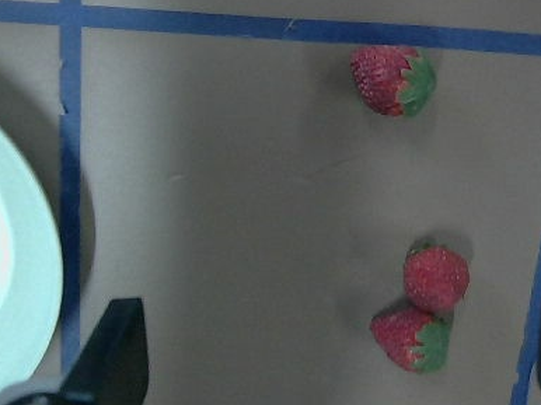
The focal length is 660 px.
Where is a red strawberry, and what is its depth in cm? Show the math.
Location: (395, 79)
Edges: (355, 80), (435, 80)
Apparent span = 435 - 355 = 80 px
Real span: about 3.4 cm
Distance from the camera = focal length * real span / apparent span = 660 * 3.4 / 80 = 28.1 cm
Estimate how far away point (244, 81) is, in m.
0.303
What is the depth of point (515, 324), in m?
0.341
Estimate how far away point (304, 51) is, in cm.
30.0
